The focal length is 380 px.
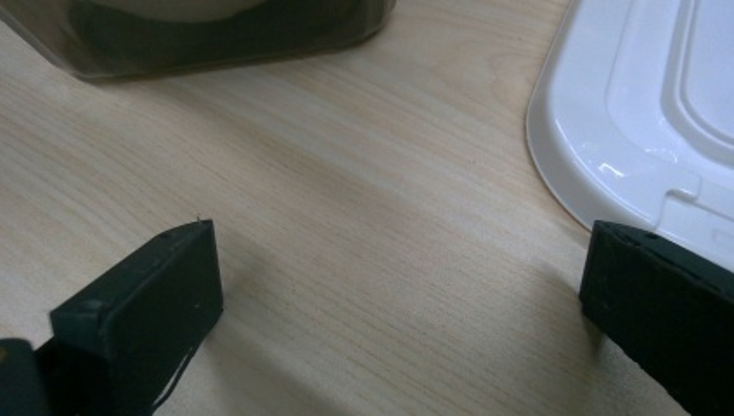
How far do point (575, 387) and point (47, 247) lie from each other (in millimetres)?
142

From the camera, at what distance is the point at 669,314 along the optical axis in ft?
0.21

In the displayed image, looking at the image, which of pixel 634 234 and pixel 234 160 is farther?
pixel 234 160

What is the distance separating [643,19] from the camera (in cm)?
13.2

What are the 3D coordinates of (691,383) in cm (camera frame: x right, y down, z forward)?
(5.3, 2.9, 6.1)

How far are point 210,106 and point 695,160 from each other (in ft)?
0.50

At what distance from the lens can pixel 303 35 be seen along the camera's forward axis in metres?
0.13

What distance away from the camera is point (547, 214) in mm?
108

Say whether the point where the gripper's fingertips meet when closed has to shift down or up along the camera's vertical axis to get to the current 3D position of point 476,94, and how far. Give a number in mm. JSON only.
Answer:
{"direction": "up", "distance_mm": 45}

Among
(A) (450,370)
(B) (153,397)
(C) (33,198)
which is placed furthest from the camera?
(C) (33,198)

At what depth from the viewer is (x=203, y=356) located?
90 millimetres

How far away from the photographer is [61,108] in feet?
0.41

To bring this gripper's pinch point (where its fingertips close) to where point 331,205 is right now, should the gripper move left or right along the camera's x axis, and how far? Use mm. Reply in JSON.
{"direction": "left", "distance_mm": 19}

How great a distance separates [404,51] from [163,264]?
0.11 metres

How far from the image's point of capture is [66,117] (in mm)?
125

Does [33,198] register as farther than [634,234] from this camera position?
Yes

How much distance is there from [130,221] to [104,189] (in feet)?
0.05

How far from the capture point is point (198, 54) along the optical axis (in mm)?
125

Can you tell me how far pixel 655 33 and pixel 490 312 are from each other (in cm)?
11.6

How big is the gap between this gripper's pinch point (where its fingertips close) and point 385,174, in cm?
1.7

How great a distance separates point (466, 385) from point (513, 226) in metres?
0.04

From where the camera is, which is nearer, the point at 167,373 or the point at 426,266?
the point at 167,373

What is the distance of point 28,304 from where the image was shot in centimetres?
9.6

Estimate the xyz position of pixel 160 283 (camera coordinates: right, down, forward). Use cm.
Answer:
(-3.4, 1.2, 6.1)

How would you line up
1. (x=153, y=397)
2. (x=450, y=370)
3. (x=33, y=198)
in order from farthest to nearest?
(x=33, y=198)
(x=450, y=370)
(x=153, y=397)

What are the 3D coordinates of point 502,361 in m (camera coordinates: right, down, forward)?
(0.033, 0.037, 0.090)

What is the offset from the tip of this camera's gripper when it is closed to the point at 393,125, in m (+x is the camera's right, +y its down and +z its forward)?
(0.000, -0.033, 0.010)
